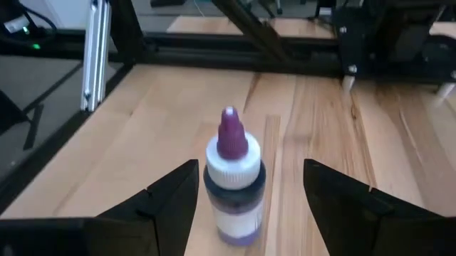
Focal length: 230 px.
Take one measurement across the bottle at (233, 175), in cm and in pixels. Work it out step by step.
True size ≈ 3.2 cm
Edge pixels: (204, 173), (265, 179)
Apparent size = √((265 − 204)² + (179 − 173)²) = 61 px
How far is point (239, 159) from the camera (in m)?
0.107
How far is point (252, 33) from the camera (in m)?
0.290
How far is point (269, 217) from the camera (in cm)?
18.4
